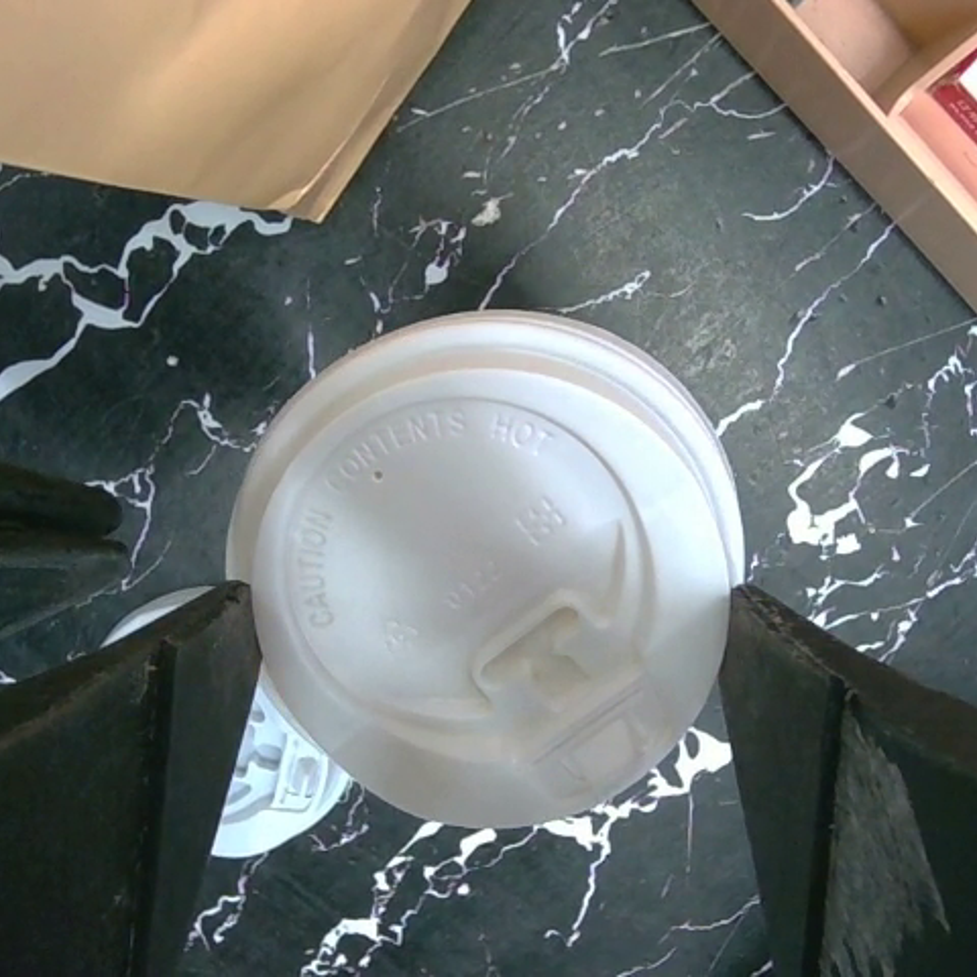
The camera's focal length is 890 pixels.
**Question:** How far off is the lid at x=489, y=538 from the hand's fingertips in inches? Just the number.
**Answer:** 0.5

